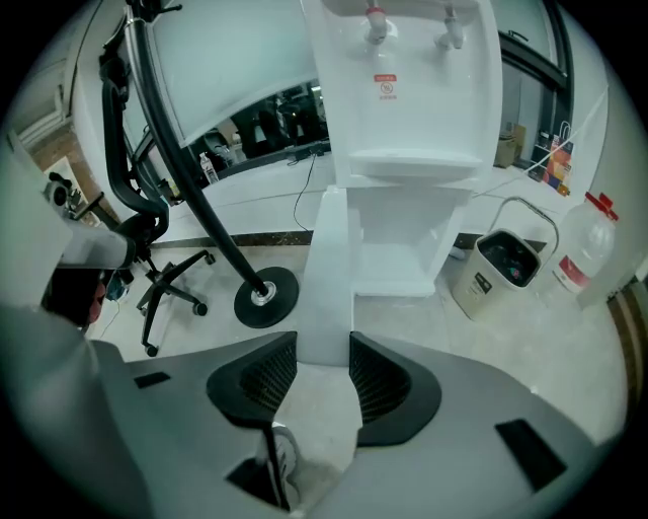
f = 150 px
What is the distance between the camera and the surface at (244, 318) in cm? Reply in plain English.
The depth of the surface at (244, 318) is 54.2 cm.

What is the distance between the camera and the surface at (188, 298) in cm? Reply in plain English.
The depth of the surface at (188, 298) is 57.5 cm.

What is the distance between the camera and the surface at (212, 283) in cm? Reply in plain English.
The depth of the surface at (212, 283) is 73.9 cm.

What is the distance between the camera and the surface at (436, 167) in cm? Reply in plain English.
The depth of the surface at (436, 167) is 18.0 cm.

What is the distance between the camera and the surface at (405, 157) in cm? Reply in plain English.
The depth of the surface at (405, 157) is 18.8 cm.

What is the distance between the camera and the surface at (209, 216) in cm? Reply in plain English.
The depth of the surface at (209, 216) is 34.6 cm.

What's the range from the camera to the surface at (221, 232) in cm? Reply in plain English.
From the lens, the surface at (221, 232) is about 38.9 cm away.

